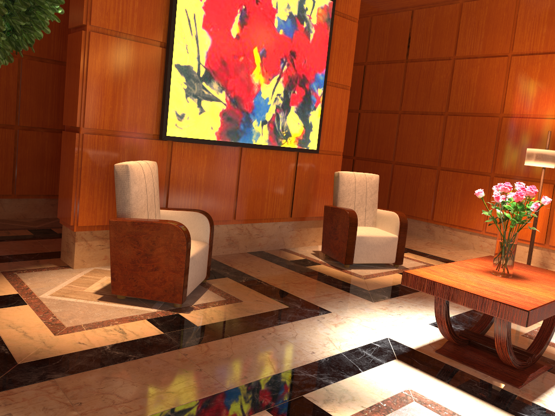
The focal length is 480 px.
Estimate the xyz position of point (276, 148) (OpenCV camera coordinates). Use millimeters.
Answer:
(-14, -426, 5099)

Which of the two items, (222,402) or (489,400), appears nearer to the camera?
(222,402)

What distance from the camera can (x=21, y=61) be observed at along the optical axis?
213 inches

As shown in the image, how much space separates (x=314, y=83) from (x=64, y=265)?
10.3 ft

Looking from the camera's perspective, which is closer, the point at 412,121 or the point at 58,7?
the point at 58,7

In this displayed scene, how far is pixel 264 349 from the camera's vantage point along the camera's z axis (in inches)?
112

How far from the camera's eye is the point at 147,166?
12.0 feet

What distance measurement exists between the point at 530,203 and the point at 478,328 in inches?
37.8

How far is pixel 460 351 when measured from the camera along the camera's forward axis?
3030 millimetres

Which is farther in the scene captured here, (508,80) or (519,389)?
(508,80)

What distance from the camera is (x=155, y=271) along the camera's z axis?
330 centimetres

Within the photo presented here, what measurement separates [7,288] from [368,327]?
254cm

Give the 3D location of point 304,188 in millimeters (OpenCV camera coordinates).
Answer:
(311, -7, 5565)

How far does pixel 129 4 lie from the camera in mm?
3925

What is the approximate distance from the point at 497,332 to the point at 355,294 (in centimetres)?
157

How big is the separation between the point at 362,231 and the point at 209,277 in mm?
1757

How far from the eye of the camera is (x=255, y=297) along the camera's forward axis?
3739 millimetres

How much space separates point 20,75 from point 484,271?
5.18m

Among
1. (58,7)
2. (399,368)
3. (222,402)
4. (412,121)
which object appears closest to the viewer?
(58,7)

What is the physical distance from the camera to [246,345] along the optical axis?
287 cm

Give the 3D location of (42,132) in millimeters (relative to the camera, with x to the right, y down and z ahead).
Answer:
(-2772, -664, 5654)

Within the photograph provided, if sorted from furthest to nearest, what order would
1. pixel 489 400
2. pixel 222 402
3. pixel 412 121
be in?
pixel 412 121, pixel 489 400, pixel 222 402

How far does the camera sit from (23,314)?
9.73 feet
